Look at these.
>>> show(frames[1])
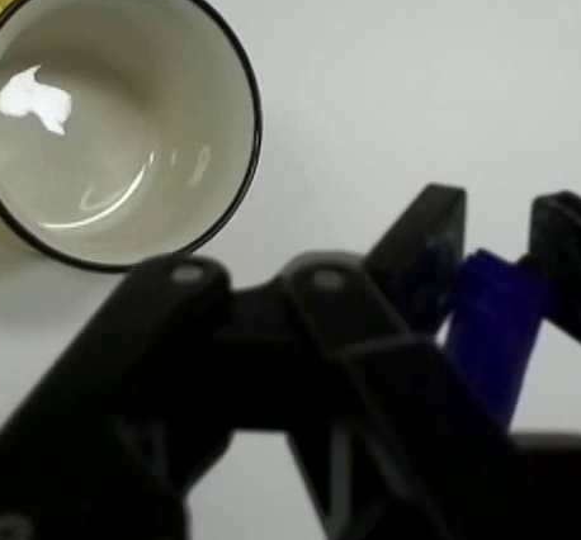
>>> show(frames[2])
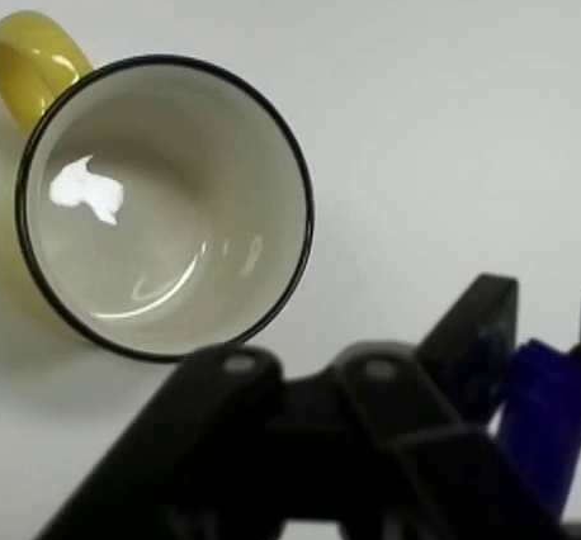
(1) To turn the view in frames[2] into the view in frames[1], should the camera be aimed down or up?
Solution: down
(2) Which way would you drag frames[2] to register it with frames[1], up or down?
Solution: up
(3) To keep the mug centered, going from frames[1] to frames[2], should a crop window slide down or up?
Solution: down
